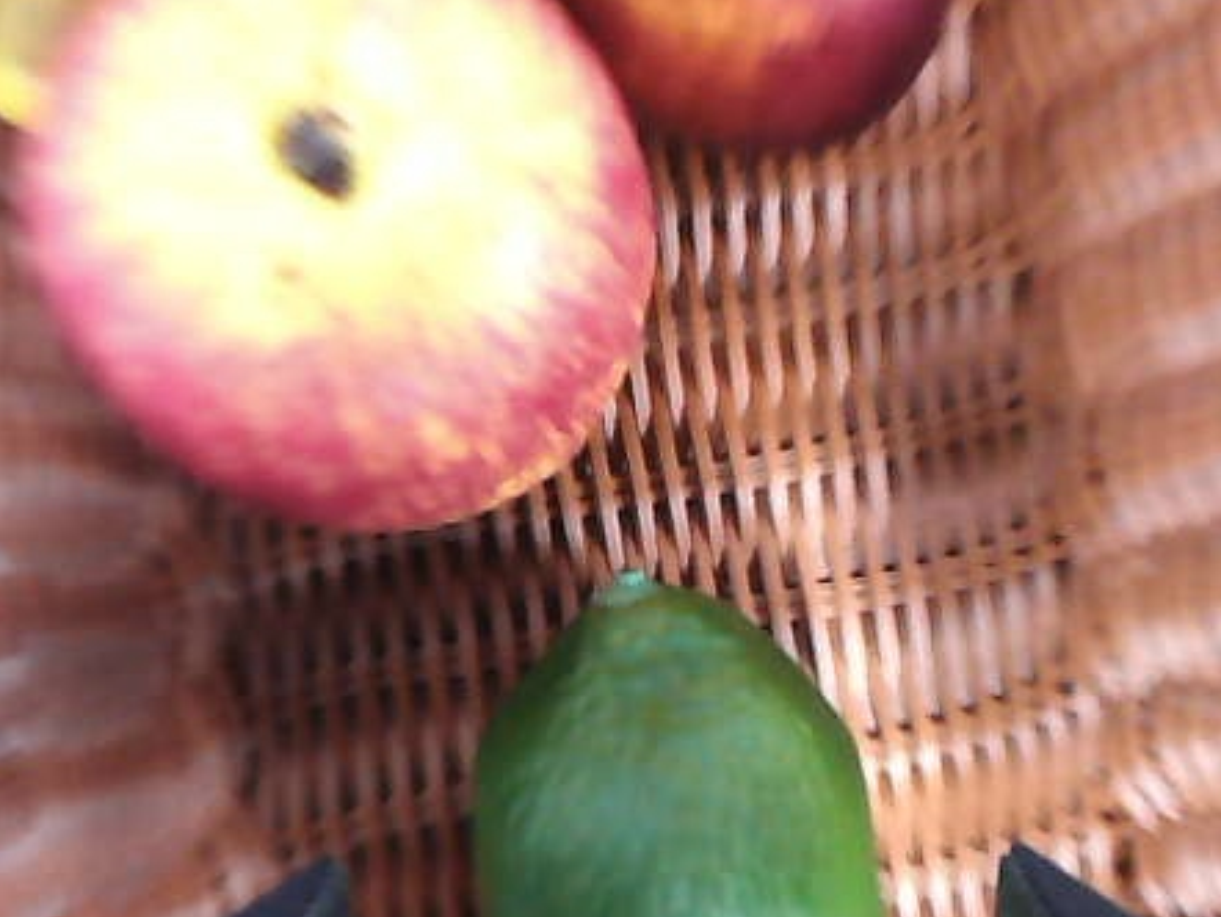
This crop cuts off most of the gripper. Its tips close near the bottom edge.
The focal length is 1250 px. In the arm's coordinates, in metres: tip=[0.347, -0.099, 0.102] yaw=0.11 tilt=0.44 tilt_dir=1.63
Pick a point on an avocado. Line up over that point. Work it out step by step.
Avocado: at (672, 832)
Going straight down, the gripper lands at: (684, 866)
Error right in the image ≈ -0.001 m
Error up in the image ≈ 0.004 m
Image right, in the arm's axes = (cos(yaw), sin(yaw)) = (cos(0.11), sin(0.11)) = (0.994, 0.110)
Image up, in the arm's axes = (-sin(yaw), cos(yaw)) = (-0.110, 0.994)
Move = error right · image right + error up · image up = -0.001 · (0.994, 0.110) + 0.004 · (-0.110, 0.994) = (-0.001, 0.004) m
Goal = tip + move = (0.347, -0.099) + (-0.001, 0.004) = (0.346, -0.095) m
Distance to move = √((-0.001)² + 0.004²) = 0.004 m
Lined up already (within 0.02 m)? 0.004 < 0.02, so yes
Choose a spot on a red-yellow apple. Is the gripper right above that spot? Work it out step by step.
Red-yellow apple: at (335, 191)
Going straight down, the gripper lands at: (684, 866)
Error right in the image ≈ -0.035 m
Error up in the image ≈ 0.070 m
Image right, in the arm's axes = (cos(yaw), sin(yaw)) = (cos(0.11), sin(0.11)) = (0.994, 0.110)
Image up, in the arm's axes = (-sin(yaw), cos(yaw)) = (-0.110, 0.994)
Move = error right · image right + error up · image up = -0.035 · (0.994, 0.110) + 0.070 · (-0.110, 0.994) = (-0.042, 0.066) m
Goal = tip + move = (0.347, -0.099) + (-0.042, 0.066) = (0.305, -0.033) m
Distance to move = √((-0.042)² + 0.066²) = 0.078 m
Lined up (within 0.02 m)? 0.078 ≥ 0.02, so no
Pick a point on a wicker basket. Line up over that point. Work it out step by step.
Wicker basket: at (1064, 399)
Going straight down, the gripper lands at: (684, 866)
Error right in the image ≈ 0.061 m
Error up in the image ≈ 0.065 m
Image right, in the arm's axes = (cos(yaw), sin(yaw)) = (cos(0.11), sin(0.11)) = (0.994, 0.110)
Image up, in the arm's axes = (-sin(yaw), cos(yaw)) = (-0.110, 0.994)
Move = error right · image right + error up · image up = 0.061 · (0.994, 0.110) + 0.065 · (-0.110, 0.994) = (0.053, 0.071) m
Goal = tip + move = (0.347, -0.099) + (0.053, 0.071) = (0.400, -0.028) m
Distance to move = √(0.053² + 0.071²) = 0.089 m
Lined up already (within 0.02 m)? 0.089 ≥ 0.02, so no
